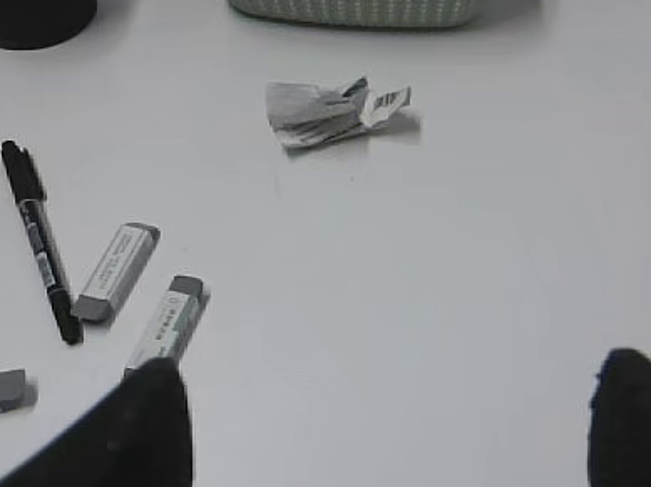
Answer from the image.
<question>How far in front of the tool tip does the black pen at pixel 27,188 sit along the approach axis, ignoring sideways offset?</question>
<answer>29.9 cm</answer>
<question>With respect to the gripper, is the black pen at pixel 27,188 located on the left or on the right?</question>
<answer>left</answer>
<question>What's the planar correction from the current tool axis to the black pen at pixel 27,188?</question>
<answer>left by 18.2 cm, down by 7.2 cm</answer>
